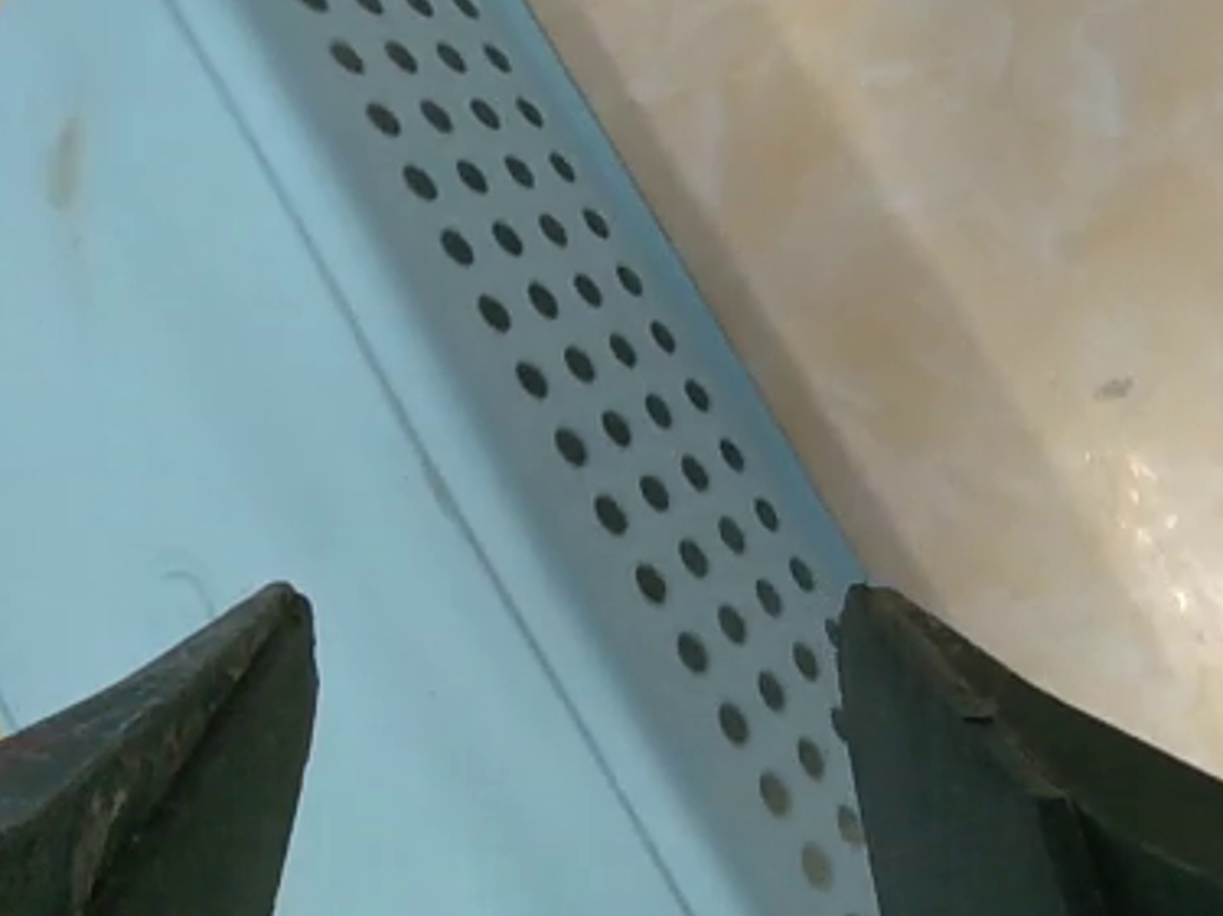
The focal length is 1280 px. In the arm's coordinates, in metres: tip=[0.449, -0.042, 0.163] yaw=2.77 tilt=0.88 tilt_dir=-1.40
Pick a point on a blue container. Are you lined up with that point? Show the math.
Blue container: pixel (259, 275)
Where the gripper would land if it went straight down: (948, 446)
Error right in the picture ≈ -0.109 m
Error up in the picture ≈ 0.034 m
Picture right, in the arm's axes = (cos(yaw), sin(yaw)) = (cos(2.77), sin(2.77)) = (-0.932, 0.363)
Picture up, in the arm's axes = (-sin(yaw), cos(yaw)) = (-0.363, -0.932)
Move = error right × picture right + error up × picture up = -0.109 × (-0.932, 0.363) + 0.034 × (-0.363, -0.932) = (0.089, -0.071) m
New position = tip + move = (0.449, -0.042) + (0.089, -0.071) = (0.538, -0.113) m
Distance to move = √(0.089² + (-0.071)²) = 0.114 m
Lined up (within 0.02 m)? 0.114 ≥ 0.02, so no
